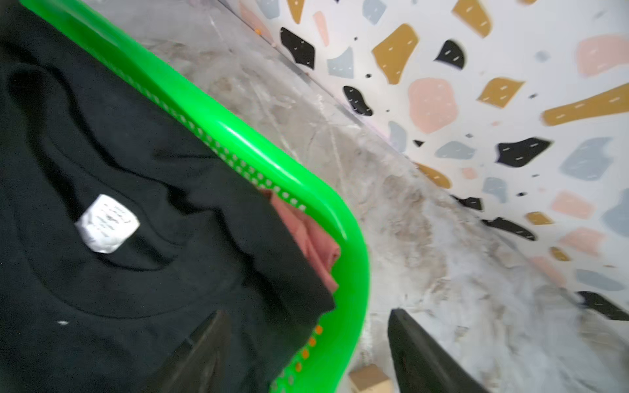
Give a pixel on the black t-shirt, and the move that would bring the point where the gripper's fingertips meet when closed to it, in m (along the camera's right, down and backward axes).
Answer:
(135, 171), offset (-0.110, -0.065, -0.043)

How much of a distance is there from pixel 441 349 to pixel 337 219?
0.270 feet

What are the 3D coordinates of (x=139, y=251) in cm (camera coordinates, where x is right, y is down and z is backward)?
(-11.1, 3.4, -14.2)

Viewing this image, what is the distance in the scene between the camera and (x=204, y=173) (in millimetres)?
132

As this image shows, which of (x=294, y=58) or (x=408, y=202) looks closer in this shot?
(x=408, y=202)

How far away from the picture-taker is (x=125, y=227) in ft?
0.468

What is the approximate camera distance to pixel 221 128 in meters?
0.143

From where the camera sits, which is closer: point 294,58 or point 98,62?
point 98,62

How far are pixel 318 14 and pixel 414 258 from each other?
0.273m

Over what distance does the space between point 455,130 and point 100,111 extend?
304 mm

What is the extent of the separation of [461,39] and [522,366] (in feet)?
1.067

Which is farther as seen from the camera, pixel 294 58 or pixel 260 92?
pixel 294 58

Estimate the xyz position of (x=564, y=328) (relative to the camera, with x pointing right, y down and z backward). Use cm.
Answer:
(31.0, 15.1, -26.7)

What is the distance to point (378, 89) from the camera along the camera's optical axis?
0.260 meters

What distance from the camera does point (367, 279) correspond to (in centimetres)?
13.5

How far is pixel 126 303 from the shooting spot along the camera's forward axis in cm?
14.1

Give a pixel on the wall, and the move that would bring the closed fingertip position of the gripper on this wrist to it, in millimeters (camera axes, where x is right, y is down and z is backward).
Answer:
(510, 102), offset (175, -126, -97)

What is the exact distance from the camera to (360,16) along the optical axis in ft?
0.704

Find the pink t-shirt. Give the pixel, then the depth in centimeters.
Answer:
(316, 245), 13.7 centimeters

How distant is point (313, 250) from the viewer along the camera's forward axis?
135 millimetres
